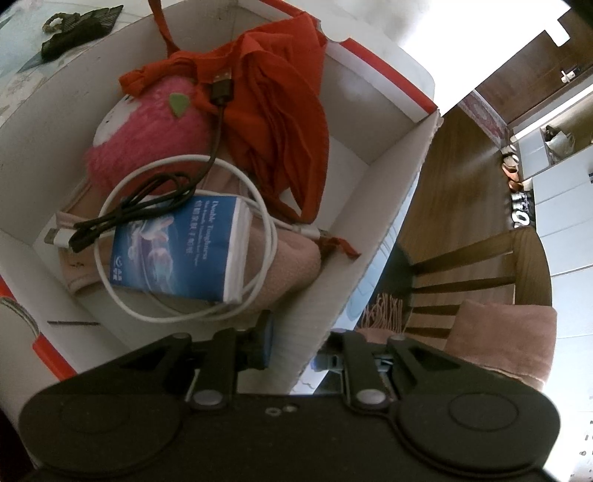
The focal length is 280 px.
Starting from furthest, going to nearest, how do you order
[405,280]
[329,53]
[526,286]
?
[405,280] → [526,286] → [329,53]

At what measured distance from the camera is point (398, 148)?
0.186 m

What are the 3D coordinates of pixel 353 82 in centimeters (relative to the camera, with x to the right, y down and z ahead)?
(4.3, -13.1, 17.5)

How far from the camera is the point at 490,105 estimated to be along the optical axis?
1.873 metres

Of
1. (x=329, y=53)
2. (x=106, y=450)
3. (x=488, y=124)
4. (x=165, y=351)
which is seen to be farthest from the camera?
(x=488, y=124)

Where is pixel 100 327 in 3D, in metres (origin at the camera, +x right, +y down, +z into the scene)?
(-0.150, 0.056, 0.164)

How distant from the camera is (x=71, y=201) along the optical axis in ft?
0.568

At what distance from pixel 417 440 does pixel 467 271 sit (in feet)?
4.761

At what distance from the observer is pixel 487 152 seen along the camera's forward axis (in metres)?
1.687

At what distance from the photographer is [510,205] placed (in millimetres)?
1619

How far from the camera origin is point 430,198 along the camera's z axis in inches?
50.46

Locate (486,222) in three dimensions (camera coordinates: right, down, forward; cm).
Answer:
(120.4, -20.5, 143.3)

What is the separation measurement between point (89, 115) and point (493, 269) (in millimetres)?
1815

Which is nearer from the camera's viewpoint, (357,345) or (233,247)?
(357,345)

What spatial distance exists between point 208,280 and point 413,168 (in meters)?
0.121

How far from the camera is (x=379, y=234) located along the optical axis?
0.402 feet

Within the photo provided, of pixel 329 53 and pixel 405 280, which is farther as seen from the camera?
pixel 405 280

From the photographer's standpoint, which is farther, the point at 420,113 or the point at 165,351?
the point at 420,113

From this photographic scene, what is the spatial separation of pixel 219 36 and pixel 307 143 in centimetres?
15.5

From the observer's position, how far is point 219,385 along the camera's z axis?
5.9 centimetres

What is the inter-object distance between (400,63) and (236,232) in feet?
1.333

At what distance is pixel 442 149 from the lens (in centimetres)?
144.1

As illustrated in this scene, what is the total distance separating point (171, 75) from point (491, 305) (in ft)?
1.565
